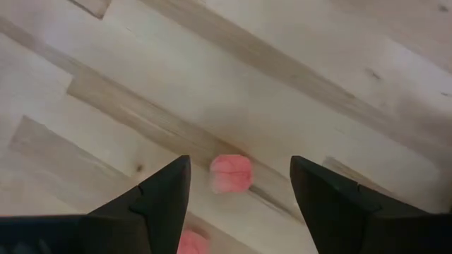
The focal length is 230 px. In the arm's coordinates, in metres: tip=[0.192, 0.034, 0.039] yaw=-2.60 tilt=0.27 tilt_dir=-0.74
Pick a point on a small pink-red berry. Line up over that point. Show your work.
Small pink-red berry: pixel (231, 173)
Going straight down, the gripper lands at: (246, 144)
Gap right in the picture: about -0.010 m
Gap up in the picture: about -0.016 m
Picture right, in the arm's axes = (cos(yaw), sin(yaw)) = (cos(-2.60), sin(-2.60)) = (-0.857, -0.516)
Picture up, in the arm's axes = (-sin(yaw), cos(yaw)) = (0.516, -0.857)
Move = gap right * picture right + gap up * picture up = -0.010 * (-0.857, -0.516) + (-0.016) * (0.516, -0.857) = (0.000, 0.019) m
New position = tip + move = (0.192, 0.034) + (0.000, 0.019) = (0.192, 0.053) m
Length of the move = sqrt(0.000^2 + 0.019^2) = 0.019 m
Already lined up (within 0.02 m)? 0.019 < 0.02, so yes
